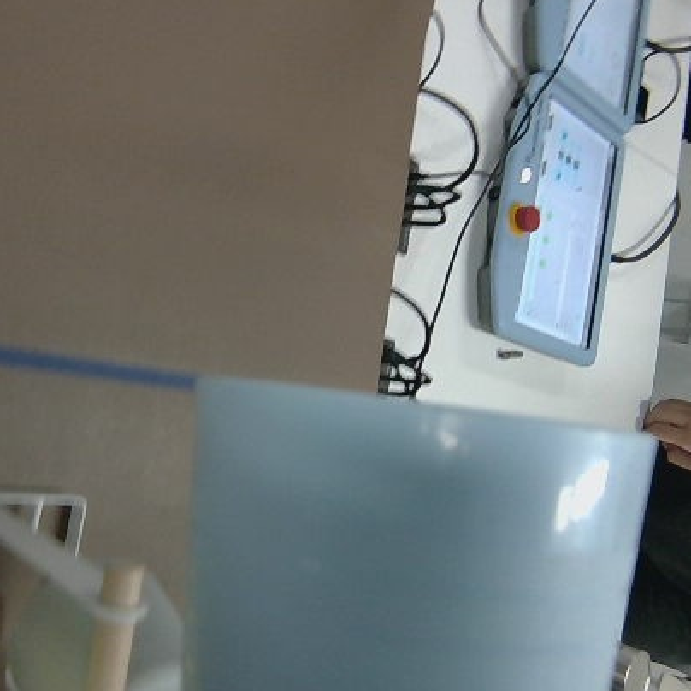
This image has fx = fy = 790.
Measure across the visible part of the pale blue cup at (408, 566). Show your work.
True span: about 6.8 cm
Edge pixels: (192, 555), (629, 578)
Span in pixels = sqrt((629 - 192)^2 + (578 - 555)^2) = 438 px
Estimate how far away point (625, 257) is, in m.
1.06
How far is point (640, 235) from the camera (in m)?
1.09
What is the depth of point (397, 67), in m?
0.60
